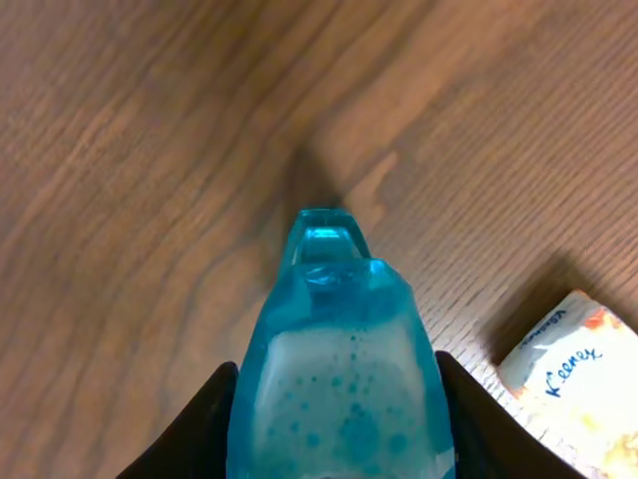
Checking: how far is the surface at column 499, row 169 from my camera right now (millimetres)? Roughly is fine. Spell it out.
one hundred eighty-seven millimetres

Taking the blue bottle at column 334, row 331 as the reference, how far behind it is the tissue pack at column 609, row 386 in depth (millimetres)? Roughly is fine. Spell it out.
one hundred three millimetres

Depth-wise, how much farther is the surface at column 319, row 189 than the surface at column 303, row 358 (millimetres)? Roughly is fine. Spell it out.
one hundred twenty-four millimetres

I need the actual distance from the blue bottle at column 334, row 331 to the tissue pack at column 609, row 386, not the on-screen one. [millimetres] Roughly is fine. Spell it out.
one hundred sixty-two millimetres

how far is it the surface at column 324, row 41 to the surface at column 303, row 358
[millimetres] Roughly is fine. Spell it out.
one hundred fifty-three millimetres

